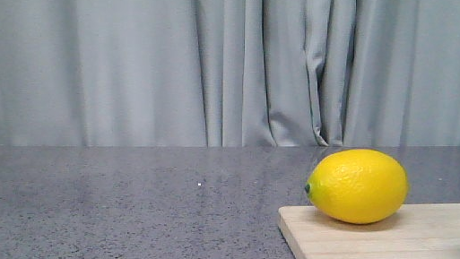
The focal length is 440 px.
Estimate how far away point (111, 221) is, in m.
0.430
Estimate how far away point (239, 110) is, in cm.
71.7
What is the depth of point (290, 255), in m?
0.368
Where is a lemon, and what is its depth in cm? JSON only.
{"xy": [356, 185], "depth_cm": 35.4}
